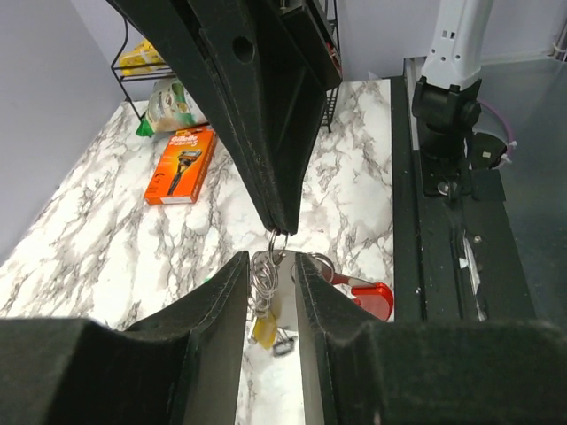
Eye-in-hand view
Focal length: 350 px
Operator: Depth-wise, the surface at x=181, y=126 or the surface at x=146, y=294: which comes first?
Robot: surface at x=146, y=294
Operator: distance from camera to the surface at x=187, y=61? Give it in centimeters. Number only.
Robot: 14.1
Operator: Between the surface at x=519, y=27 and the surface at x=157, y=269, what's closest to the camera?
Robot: surface at x=157, y=269
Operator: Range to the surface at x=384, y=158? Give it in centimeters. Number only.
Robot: 61.8
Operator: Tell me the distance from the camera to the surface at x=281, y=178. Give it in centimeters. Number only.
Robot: 15.7
